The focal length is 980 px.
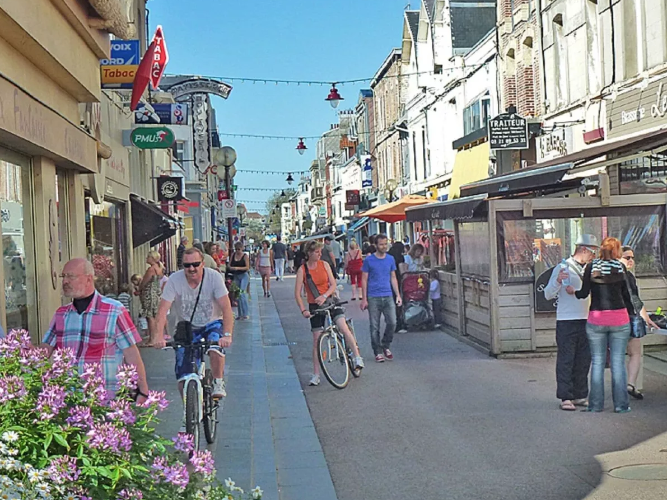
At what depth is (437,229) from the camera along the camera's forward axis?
22080 millimetres

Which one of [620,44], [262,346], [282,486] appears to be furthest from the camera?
[620,44]

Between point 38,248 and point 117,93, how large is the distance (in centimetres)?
947

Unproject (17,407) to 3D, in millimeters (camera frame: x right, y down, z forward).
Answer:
(-1047, 523, 3271)

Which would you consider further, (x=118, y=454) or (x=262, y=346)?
(x=262, y=346)

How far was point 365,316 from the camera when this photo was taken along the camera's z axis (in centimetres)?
2256

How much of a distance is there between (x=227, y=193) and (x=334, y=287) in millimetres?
57888

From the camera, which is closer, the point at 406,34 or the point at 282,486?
the point at 282,486

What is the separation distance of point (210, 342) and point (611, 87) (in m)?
14.5

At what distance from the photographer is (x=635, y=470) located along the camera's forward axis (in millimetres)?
7146

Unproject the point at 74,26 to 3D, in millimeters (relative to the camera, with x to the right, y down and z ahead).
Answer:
(-2944, -2537, 11278)

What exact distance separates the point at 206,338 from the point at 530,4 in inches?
799

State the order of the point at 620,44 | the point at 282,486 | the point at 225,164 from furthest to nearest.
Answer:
the point at 225,164 → the point at 620,44 → the point at 282,486

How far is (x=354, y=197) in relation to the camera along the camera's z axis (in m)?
64.6

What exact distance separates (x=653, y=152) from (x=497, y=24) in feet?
51.1

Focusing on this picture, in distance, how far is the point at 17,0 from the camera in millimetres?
8530

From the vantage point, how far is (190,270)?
28.5 feet

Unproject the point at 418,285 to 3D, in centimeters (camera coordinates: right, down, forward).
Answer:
(158, 66, 1818)

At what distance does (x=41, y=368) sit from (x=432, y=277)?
14.8 meters

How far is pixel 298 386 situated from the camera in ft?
39.7

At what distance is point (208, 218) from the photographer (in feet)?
200

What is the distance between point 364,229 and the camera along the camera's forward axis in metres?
61.4

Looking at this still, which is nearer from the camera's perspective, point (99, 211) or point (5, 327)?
point (5, 327)
